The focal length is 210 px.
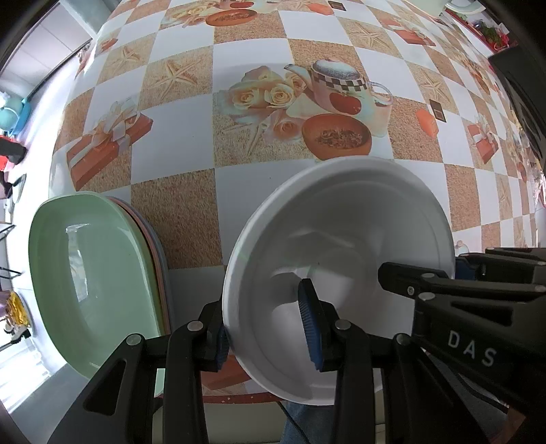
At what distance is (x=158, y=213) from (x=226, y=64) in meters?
0.131

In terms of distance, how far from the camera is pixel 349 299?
5.11 inches

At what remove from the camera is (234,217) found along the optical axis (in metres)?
0.131

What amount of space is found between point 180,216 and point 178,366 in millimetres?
98

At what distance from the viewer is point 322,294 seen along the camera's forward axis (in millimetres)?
127

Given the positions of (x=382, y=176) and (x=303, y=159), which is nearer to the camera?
(x=382, y=176)

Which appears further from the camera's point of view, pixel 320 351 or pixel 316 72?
pixel 316 72

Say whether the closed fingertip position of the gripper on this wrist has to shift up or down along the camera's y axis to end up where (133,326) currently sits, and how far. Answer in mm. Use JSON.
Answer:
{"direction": "down", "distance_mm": 37}

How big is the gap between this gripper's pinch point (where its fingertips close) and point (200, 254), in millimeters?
48

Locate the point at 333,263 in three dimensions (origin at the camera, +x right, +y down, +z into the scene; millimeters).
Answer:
(42, 19, 128)

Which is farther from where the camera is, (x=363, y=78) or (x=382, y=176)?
(x=363, y=78)

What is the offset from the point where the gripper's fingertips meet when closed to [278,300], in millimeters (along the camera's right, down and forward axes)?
(6, 5, -11)

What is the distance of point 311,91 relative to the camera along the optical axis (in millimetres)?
133

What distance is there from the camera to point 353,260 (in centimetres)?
12.9

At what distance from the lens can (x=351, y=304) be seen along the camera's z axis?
0.130 metres

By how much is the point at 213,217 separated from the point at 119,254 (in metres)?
0.077

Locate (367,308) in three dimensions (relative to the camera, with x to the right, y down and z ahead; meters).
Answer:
(0.070, 0.053, 0.128)

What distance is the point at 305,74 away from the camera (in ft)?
0.432

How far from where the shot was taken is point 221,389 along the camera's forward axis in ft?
0.430

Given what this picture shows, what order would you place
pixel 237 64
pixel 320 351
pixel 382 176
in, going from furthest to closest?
pixel 237 64 > pixel 382 176 > pixel 320 351

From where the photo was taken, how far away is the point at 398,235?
11.6cm

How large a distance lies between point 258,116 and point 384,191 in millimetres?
97

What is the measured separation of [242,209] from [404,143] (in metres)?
0.145

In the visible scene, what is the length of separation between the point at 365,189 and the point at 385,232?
39mm

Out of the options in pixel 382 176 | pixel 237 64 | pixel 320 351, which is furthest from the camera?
pixel 237 64

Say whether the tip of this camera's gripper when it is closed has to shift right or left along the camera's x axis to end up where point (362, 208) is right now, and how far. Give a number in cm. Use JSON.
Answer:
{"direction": "right", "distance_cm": 5.4}

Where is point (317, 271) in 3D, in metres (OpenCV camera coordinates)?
(0.031, 0.024, 0.127)
